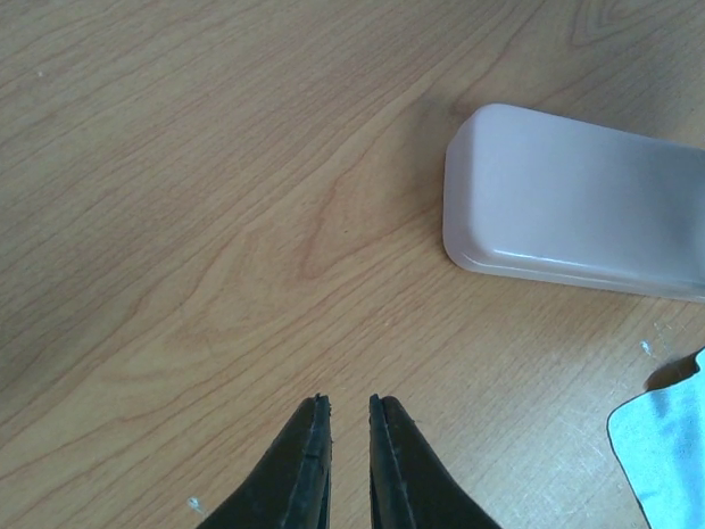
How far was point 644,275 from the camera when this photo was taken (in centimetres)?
19.0

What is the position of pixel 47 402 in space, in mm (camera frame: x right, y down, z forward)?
(-110, 50, 157)

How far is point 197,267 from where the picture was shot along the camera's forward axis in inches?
7.00

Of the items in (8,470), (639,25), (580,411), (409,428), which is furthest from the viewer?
(639,25)

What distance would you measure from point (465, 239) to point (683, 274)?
0.328 feet

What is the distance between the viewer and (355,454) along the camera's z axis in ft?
0.584

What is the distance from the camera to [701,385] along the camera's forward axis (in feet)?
0.717

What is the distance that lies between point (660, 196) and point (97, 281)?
0.240m

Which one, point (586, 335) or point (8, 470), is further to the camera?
point (586, 335)

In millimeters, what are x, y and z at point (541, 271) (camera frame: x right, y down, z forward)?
(79, 3, 187)

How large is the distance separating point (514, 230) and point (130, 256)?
15.3cm

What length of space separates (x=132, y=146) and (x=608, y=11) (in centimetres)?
26.8

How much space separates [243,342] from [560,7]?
24.7 cm

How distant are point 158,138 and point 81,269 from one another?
0.061 metres

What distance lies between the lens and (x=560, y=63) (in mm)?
240

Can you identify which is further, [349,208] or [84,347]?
[349,208]

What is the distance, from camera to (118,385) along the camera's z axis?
16.3 centimetres

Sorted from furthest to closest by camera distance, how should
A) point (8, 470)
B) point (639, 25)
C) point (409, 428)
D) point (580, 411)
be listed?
point (639, 25) > point (580, 411) > point (8, 470) > point (409, 428)

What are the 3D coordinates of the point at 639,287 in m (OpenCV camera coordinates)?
(0.130, 0.010, 0.202)

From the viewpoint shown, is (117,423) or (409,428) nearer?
(409,428)

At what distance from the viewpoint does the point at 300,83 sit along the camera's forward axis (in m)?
0.203

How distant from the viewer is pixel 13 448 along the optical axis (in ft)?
0.498

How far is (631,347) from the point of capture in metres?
0.217
